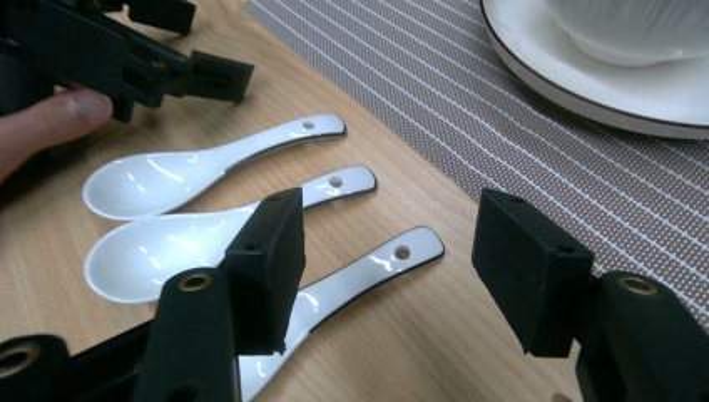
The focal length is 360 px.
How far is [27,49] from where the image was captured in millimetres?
158

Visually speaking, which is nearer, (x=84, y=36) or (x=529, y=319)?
(x=529, y=319)

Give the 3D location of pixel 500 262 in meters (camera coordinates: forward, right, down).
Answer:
(0.089, 0.036, 0.015)

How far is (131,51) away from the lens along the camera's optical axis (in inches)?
6.41

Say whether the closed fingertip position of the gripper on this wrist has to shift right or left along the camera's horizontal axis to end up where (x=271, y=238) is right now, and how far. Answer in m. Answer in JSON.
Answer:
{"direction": "left", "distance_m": 0.026}

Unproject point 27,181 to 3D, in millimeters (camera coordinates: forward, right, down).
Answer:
(219, -198, -11)

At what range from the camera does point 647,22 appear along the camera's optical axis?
0.481 feet

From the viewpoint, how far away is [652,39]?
152 mm

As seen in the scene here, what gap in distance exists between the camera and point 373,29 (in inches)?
9.72

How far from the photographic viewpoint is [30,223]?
203 millimetres

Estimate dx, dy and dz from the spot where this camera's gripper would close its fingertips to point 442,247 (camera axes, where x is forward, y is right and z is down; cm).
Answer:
(5.1, 3.1, 1.4)

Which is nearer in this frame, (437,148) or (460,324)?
(460,324)

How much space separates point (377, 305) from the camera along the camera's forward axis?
0.158m

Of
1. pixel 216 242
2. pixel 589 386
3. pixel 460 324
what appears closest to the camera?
pixel 589 386

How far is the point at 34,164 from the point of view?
0.712 feet

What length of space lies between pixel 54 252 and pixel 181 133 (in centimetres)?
9.2

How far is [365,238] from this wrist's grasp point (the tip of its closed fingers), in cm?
6.2

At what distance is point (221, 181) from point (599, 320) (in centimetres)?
18.1

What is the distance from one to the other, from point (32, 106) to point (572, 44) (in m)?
0.297

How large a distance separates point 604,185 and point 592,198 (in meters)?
0.010

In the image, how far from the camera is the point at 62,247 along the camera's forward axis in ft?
0.632

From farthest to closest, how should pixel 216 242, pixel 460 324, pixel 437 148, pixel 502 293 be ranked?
pixel 437 148 → pixel 216 242 → pixel 460 324 → pixel 502 293

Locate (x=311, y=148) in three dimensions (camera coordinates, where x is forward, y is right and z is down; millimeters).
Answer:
(203, -23, -29)

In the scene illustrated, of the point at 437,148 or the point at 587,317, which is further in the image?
the point at 437,148

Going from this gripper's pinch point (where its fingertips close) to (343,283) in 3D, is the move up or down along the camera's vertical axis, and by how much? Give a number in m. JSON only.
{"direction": "down", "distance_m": 0.030}

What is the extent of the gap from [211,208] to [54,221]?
0.093 m

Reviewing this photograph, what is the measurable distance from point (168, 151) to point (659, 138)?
266 millimetres
